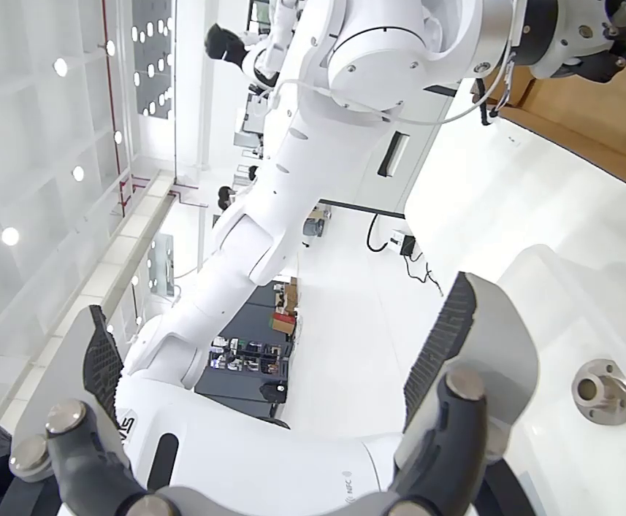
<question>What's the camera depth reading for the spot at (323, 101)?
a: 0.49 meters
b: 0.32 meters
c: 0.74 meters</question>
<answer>b</answer>
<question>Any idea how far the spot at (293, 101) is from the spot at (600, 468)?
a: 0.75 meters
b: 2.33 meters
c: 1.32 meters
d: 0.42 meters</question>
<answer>d</answer>
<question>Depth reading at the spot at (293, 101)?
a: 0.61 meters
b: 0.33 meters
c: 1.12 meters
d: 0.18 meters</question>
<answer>b</answer>
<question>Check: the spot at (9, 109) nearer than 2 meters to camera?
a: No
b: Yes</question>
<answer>a</answer>
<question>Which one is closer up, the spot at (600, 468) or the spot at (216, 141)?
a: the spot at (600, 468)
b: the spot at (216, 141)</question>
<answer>a</answer>
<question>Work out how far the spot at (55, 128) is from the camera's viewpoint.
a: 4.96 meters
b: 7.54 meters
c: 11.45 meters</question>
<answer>a</answer>
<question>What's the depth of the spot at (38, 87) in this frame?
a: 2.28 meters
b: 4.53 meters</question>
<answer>b</answer>
